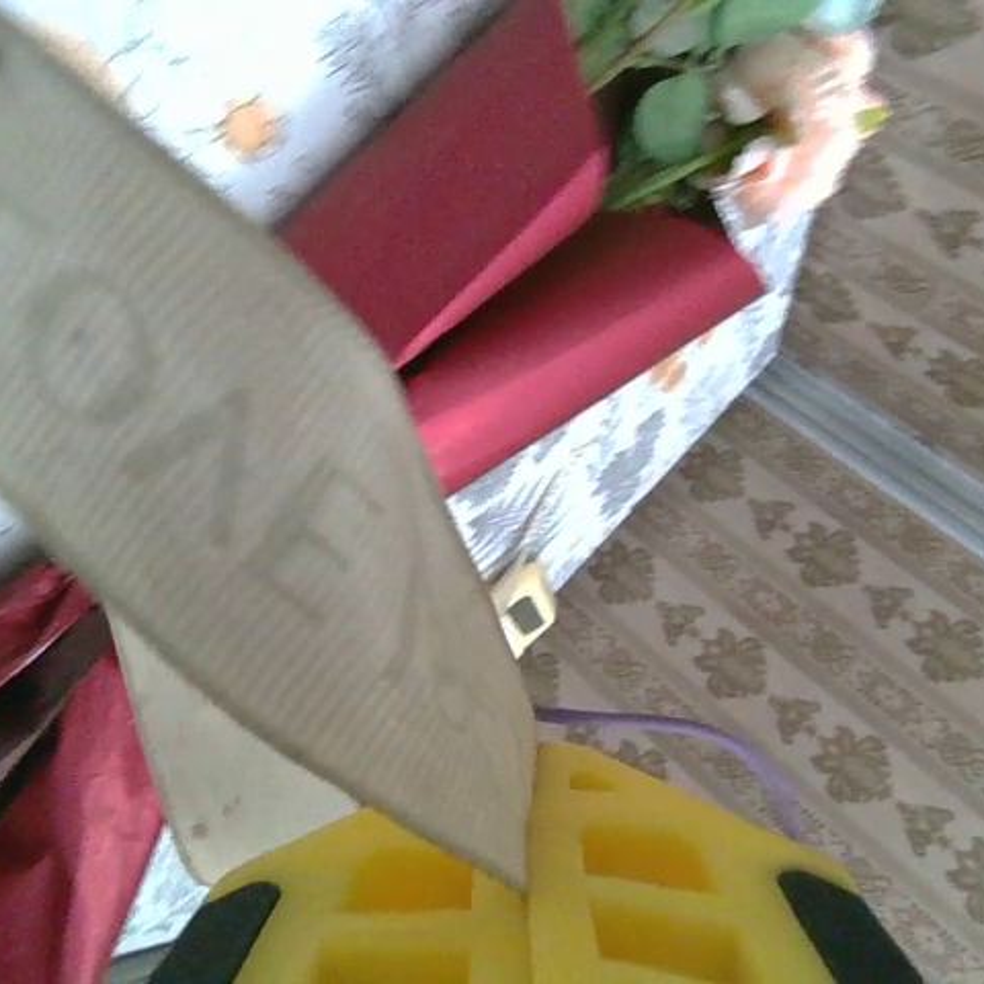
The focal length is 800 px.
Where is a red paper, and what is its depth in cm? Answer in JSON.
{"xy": [642, 281], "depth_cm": 24.7}
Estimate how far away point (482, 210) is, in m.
0.206
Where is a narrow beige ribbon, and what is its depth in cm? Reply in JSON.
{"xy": [179, 408], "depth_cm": 5.0}
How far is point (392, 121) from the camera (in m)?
0.235
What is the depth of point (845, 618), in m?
0.752
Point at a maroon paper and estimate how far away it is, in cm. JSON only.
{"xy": [488, 169], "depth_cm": 20.8}
